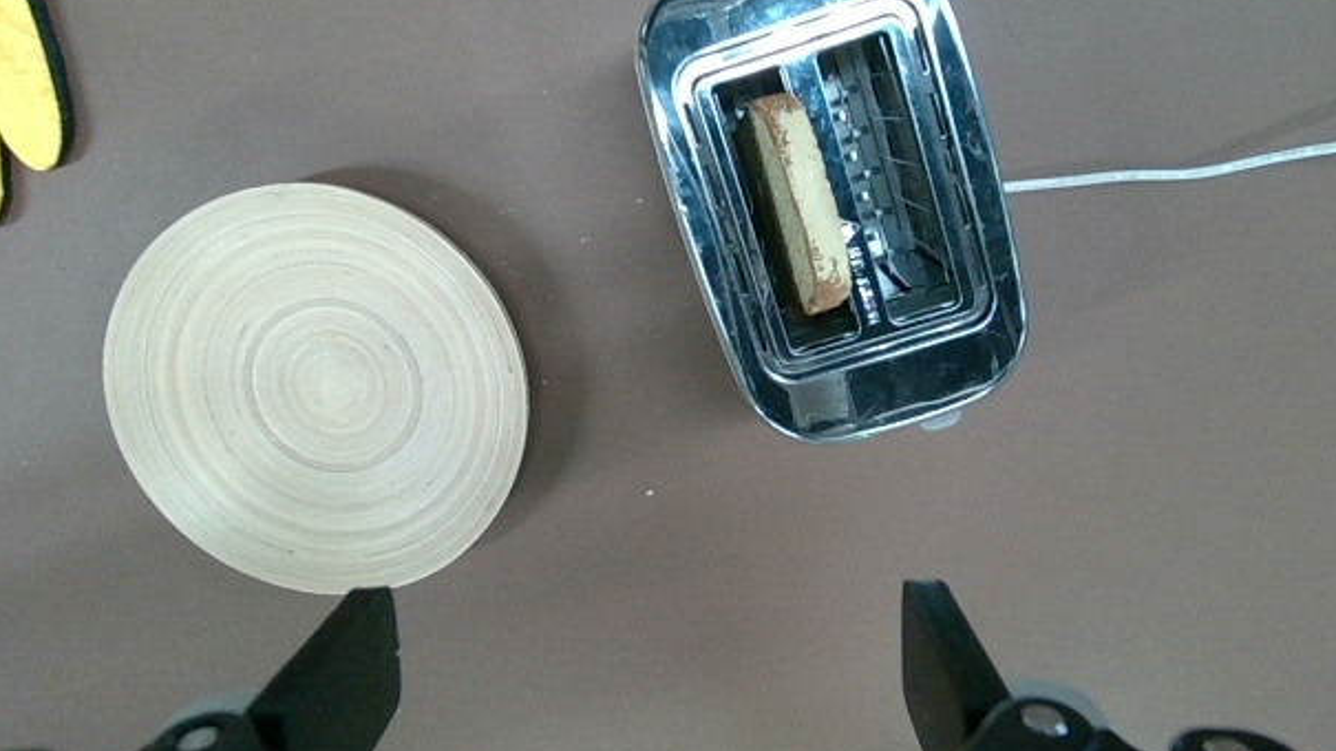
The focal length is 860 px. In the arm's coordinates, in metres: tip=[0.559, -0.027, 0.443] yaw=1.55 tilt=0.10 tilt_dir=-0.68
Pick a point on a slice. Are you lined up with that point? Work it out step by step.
Slice: at (778, 135)
Where the gripper would land: (712, 303)
Error right in the picture ~ 0.032 m
Error up in the picture ~ 0.084 m
Picture right, in the arm's axes = (cos(yaw), sin(yaw)) = (cos(1.55), sin(1.55)) = (0.021, 1.000)
Picture up, in the arm's axes = (-sin(yaw), cos(yaw)) = (-1.000, 0.021)
Move = error right * picture right + error up * picture up = 0.032 * (0.021, 1.000) + 0.084 * (-1.000, 0.021) = (-0.083, 0.034) m
Target = tip + move = (0.559, -0.027) + (-0.083, 0.034) = (0.476, 0.007) m
Length of the move = sqrt((-0.083)**2 + 0.034**2) = 0.090 m
Lined up (within 0.02 m)? 0.090 >= 0.02, so no
